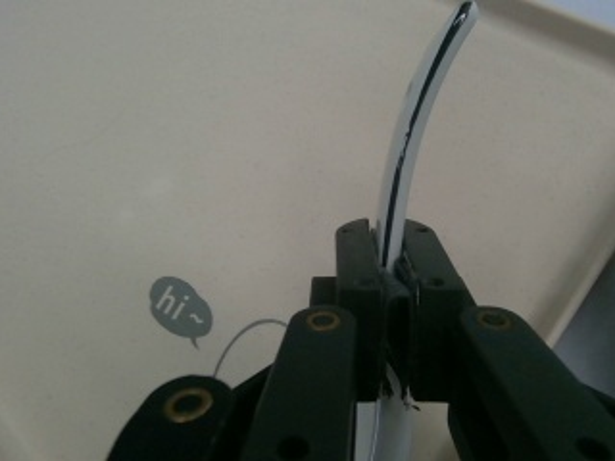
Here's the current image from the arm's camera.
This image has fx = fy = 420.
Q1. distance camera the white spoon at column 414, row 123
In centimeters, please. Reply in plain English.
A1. The white spoon at column 414, row 123 lies at roughly 9.2 centimeters from the camera.

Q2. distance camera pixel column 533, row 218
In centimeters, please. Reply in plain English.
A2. Pixel column 533, row 218 lies at roughly 14.3 centimeters from the camera.

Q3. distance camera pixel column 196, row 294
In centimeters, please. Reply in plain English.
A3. Pixel column 196, row 294 lies at roughly 17.0 centimeters from the camera.

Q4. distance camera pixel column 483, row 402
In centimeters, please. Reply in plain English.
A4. Pixel column 483, row 402 lies at roughly 6.0 centimeters from the camera.

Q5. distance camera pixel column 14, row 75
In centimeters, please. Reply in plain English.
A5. Pixel column 14, row 75 lies at roughly 24.4 centimeters from the camera.

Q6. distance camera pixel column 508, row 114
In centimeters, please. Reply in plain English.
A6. Pixel column 508, row 114 lies at roughly 15.8 centimeters from the camera.

